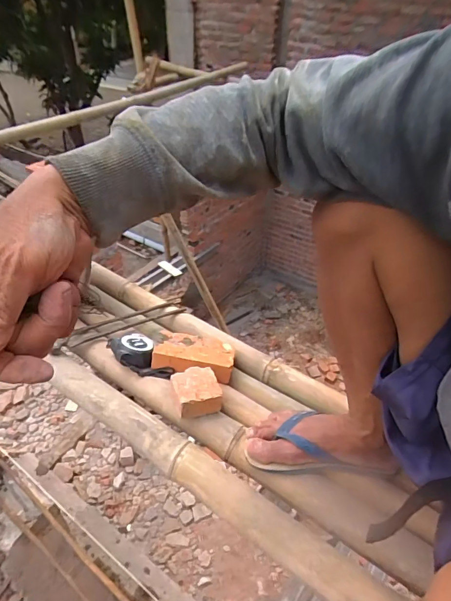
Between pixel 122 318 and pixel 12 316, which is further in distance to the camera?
pixel 122 318

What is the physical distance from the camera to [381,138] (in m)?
0.273

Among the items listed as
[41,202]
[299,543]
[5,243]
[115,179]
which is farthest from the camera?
[299,543]

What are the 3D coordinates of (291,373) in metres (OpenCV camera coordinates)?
(0.134, 0.150, 0.773)

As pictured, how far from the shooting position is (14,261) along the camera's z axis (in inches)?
8.38

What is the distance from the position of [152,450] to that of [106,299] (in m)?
0.447

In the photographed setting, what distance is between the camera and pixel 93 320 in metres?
0.895

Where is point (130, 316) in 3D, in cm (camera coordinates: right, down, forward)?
(-22.3, 3.8, 89.2)

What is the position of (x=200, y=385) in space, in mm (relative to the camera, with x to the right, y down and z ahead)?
(-45, 154, 686)

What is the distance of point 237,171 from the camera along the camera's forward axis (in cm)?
34.2

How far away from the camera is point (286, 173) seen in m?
0.351

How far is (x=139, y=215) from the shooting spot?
1.030 ft

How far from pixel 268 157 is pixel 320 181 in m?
0.053

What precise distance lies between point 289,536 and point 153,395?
337 mm

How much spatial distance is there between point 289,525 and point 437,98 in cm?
55.3

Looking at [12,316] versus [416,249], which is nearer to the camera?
[12,316]

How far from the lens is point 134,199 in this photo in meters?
0.300

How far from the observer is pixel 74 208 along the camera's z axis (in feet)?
0.878

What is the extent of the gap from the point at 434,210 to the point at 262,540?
0.493 metres

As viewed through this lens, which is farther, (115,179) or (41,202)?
(115,179)

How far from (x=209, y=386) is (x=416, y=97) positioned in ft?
1.794

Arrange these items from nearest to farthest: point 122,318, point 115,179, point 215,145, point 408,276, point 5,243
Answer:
point 5,243, point 115,179, point 215,145, point 408,276, point 122,318

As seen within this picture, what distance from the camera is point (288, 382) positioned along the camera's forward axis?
2.520 ft
